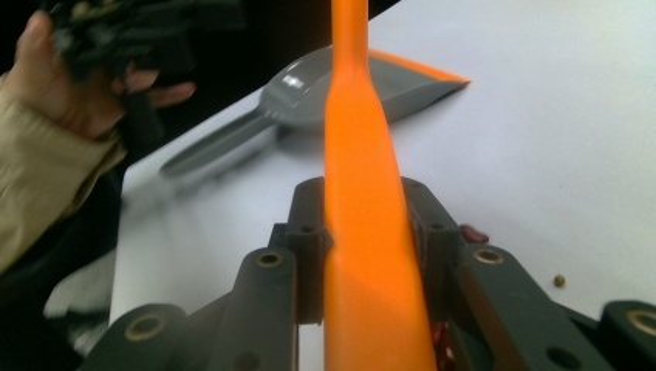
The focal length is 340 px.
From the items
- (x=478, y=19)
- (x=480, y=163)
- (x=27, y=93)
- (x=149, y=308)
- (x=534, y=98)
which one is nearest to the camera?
(x=149, y=308)

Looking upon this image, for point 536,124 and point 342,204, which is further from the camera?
point 536,124

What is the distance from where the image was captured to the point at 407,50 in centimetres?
35.5

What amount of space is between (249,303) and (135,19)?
10.72 inches

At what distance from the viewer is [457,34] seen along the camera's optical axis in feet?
1.103

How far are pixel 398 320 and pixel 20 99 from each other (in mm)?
325

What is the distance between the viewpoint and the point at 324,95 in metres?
0.362

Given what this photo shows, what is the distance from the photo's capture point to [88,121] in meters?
0.285

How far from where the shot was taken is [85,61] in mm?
198

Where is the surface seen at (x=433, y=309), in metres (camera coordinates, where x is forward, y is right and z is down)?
(0.079, 0.025, 0.030)

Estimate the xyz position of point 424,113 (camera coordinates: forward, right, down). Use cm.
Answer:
(26.3, 7.6, -5.6)

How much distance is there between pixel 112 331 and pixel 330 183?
0.057 metres

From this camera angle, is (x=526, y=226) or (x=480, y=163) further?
(x=480, y=163)

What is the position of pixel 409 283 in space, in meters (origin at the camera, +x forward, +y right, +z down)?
(0.073, 0.018, 0.022)

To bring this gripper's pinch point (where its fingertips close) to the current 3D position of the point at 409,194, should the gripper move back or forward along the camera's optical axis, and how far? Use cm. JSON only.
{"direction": "back", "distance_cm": 1.8}

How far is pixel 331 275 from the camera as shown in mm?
76

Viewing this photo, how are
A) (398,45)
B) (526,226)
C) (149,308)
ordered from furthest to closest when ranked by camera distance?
(398,45) > (526,226) > (149,308)

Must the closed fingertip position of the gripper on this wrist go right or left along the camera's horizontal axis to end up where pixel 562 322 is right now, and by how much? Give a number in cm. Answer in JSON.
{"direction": "right", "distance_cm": 2.7}

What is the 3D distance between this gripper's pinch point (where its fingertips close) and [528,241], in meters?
0.098

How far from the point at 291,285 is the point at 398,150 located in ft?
0.640

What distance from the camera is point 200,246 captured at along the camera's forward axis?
10.13 inches

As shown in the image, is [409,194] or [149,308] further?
[409,194]

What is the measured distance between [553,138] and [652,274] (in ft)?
0.296

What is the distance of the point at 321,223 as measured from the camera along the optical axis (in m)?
0.082

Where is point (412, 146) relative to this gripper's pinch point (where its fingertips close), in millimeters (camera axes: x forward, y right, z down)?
(128, 52, -34)

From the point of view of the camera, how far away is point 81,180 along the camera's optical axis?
305 millimetres

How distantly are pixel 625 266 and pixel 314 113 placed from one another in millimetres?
259
